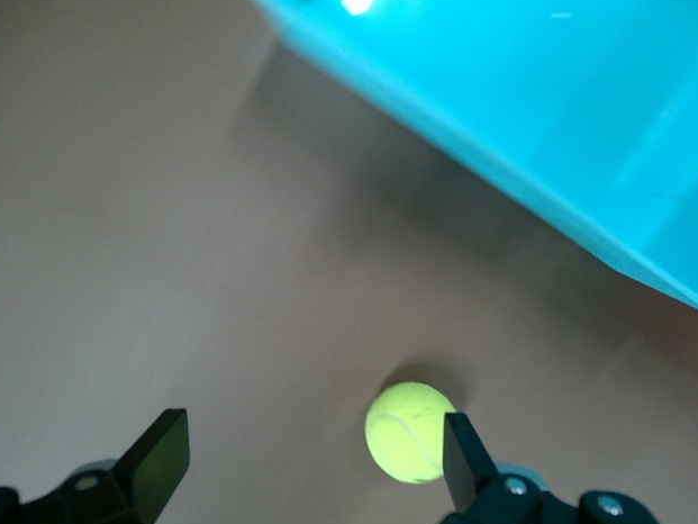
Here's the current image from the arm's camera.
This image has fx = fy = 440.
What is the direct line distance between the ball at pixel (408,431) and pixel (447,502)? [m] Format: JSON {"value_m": 0.120}
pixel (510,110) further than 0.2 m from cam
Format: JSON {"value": true}
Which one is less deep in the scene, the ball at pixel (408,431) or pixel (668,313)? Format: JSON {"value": "ball at pixel (408,431)"}
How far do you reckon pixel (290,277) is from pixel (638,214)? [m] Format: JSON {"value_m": 0.255}
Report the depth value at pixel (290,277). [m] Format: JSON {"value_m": 0.313}
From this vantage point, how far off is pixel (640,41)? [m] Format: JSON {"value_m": 0.288}
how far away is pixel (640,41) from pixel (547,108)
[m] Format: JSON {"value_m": 0.073}
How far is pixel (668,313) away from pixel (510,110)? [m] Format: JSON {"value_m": 0.197}
